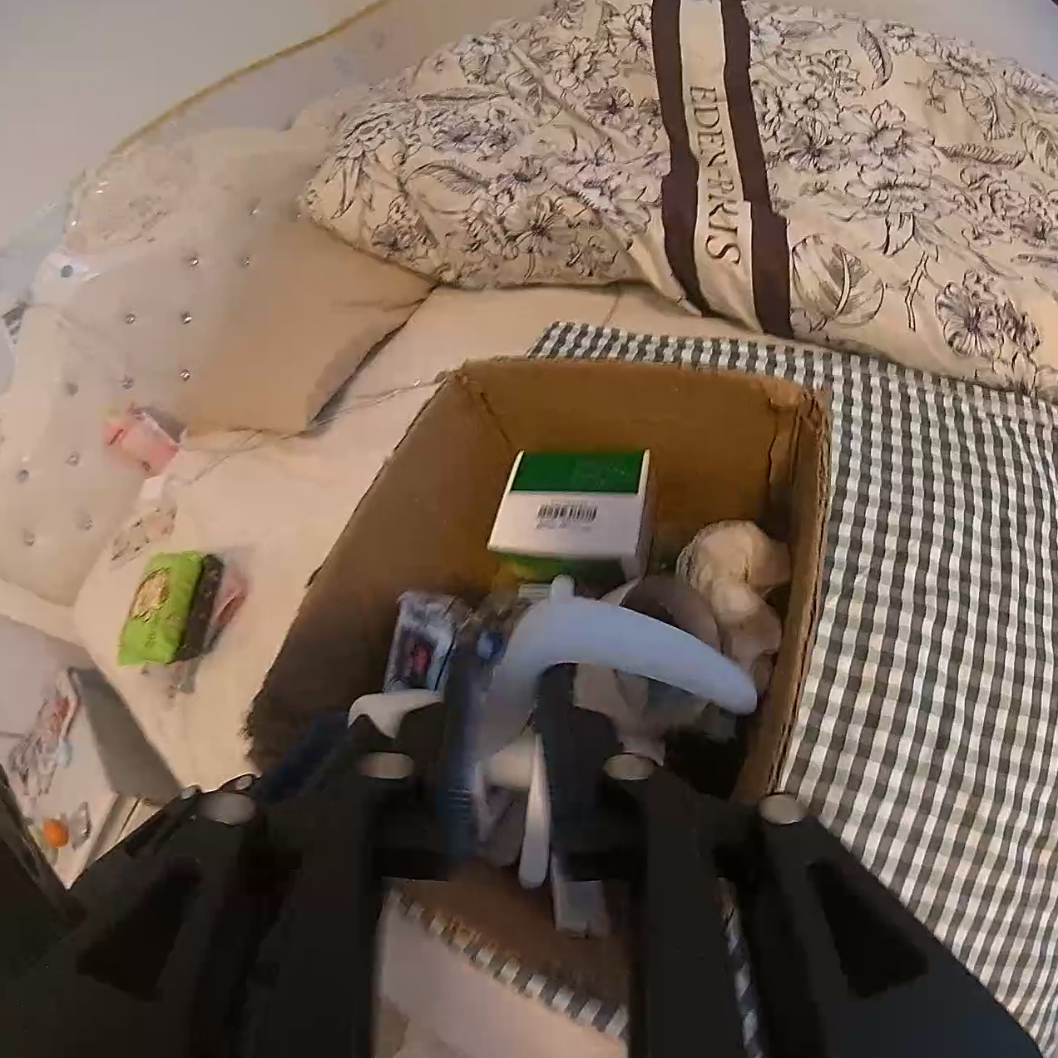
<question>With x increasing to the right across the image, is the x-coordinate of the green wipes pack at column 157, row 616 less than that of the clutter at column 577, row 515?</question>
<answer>yes</answer>
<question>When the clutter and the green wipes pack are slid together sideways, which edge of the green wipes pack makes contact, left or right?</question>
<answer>right</answer>
